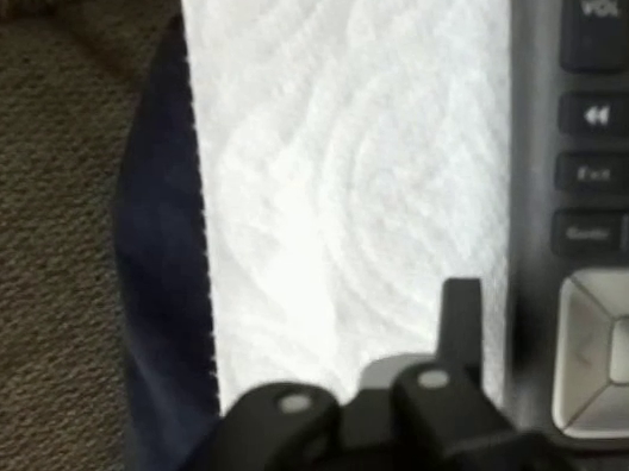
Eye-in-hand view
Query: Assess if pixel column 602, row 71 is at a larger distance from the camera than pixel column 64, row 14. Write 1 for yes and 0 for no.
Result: 0
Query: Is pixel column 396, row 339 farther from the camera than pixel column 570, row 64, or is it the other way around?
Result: pixel column 396, row 339
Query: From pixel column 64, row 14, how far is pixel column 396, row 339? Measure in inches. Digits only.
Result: 6
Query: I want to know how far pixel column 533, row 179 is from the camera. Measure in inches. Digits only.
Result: 6
